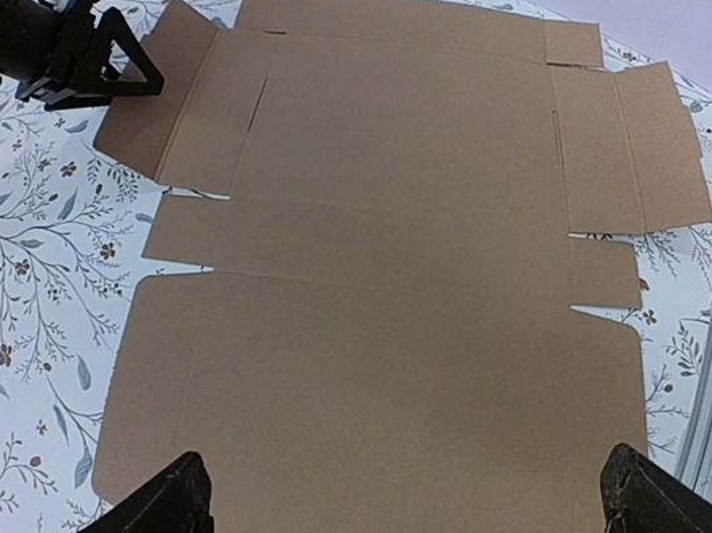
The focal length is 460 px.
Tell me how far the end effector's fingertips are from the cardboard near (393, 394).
approx. 7.3 inches

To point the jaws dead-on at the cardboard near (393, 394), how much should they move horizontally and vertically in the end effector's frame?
left 0.2 inches / down 4.4 inches

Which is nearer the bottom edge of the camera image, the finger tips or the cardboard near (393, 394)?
the finger tips

